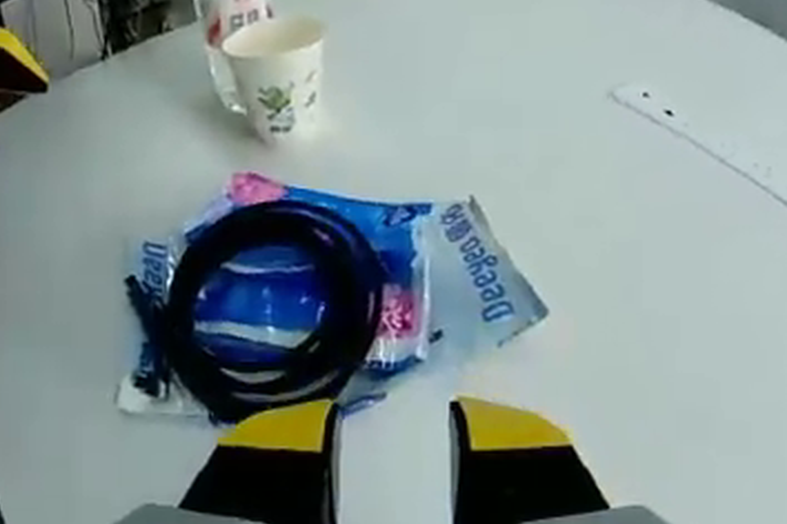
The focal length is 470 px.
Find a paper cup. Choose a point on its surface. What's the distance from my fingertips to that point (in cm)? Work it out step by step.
Where the fingertips would meet: pixel (421, 384), depth ≈ 12.8 cm
Paper cup: pixel (287, 56), depth ≈ 29.4 cm
Forward = object depth − fingertip depth = 29.4 − 12.8 = 16.6 cm
Right of the fingertips ≈ -7.3 cm
Down from the fingertips ≈ -14.5 cm
Straight-line distance = √(forward² + right² + down²) = √(16.6² + (-7.3)² + (-14.5)²) = 23.2 cm
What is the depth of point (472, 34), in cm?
50.6
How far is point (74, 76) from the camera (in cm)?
46.4
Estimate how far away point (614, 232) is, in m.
0.28
